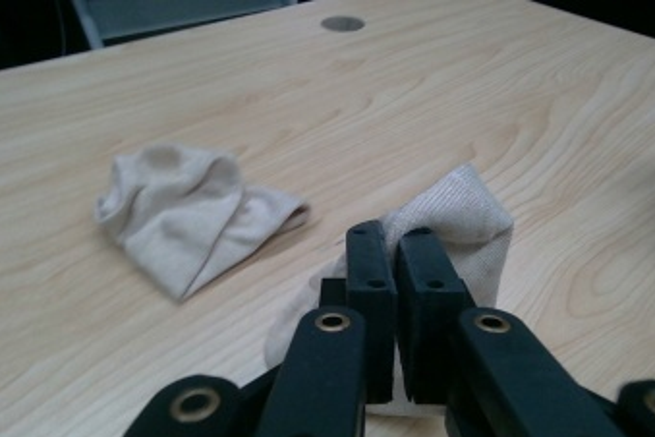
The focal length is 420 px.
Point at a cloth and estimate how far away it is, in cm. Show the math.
Position in the image: (188, 219)
Endpoints: (140, 153), (244, 257)
Size in the image = √((244 - 140)² + (257 - 153)²) = 147 px
Physical size ≈ 8.3 cm
Distance = focal length · physical size / size in the image = 420 · 8.3 / 147 = 23.7 cm
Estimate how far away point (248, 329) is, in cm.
19.6
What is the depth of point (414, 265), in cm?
8.2
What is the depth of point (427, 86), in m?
0.371
